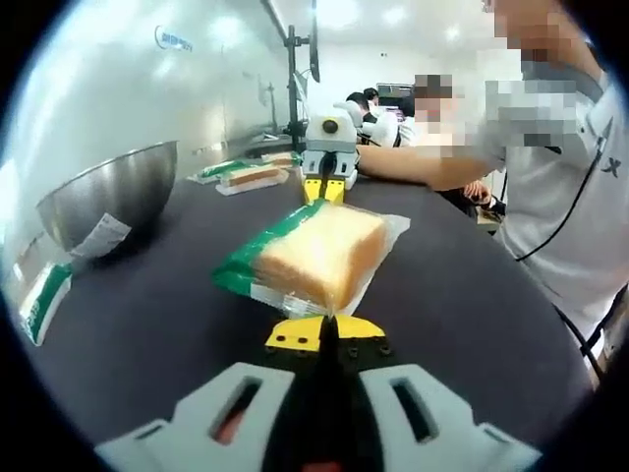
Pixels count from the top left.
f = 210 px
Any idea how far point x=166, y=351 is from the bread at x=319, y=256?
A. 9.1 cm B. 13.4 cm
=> B
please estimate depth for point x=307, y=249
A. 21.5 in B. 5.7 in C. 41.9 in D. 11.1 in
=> B
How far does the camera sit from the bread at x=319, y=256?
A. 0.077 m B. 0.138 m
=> B
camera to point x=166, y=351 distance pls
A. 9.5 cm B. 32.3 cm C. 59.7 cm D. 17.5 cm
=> A
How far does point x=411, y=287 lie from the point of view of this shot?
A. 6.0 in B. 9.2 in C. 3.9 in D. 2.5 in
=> A
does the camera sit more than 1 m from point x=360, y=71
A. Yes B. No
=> A
